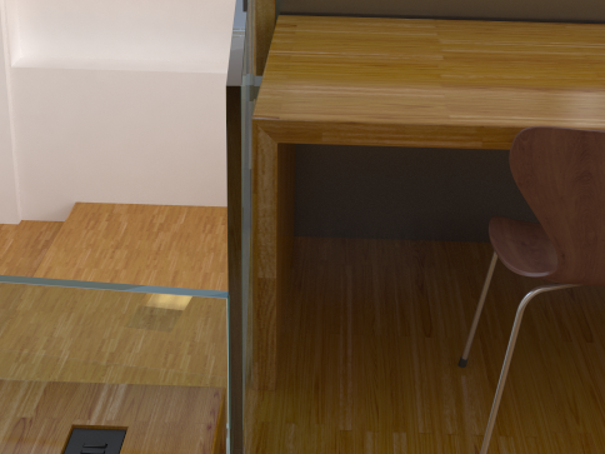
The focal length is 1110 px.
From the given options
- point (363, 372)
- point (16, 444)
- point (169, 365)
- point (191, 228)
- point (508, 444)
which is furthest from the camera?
point (191, 228)

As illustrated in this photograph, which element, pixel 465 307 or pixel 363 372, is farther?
pixel 465 307

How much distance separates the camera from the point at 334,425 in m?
2.24

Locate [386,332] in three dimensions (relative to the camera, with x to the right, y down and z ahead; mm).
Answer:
(193, 239, 2564)

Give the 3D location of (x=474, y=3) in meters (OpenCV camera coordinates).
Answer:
(0.43, -0.56, 2.75)

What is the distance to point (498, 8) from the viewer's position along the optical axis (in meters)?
2.76

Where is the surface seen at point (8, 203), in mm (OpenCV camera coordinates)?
(-3663, -302, 13889)

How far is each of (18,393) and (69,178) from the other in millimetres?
12185

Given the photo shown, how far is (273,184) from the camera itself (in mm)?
2144

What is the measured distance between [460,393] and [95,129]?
11649 millimetres

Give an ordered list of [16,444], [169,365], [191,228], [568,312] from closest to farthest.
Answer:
[16,444], [169,365], [568,312], [191,228]

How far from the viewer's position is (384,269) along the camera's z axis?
9.31ft

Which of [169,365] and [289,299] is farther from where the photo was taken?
[289,299]

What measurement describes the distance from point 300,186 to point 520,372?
82 centimetres

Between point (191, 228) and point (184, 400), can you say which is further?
point (191, 228)

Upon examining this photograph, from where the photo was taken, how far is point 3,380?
196 centimetres

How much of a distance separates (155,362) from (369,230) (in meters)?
1.13

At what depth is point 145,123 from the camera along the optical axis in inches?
530

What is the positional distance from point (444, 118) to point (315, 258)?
0.87 metres

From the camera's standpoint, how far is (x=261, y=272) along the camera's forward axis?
223 centimetres

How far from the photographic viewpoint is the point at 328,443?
2190 mm

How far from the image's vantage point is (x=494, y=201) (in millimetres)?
2931

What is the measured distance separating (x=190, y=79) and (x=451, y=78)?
1109 cm
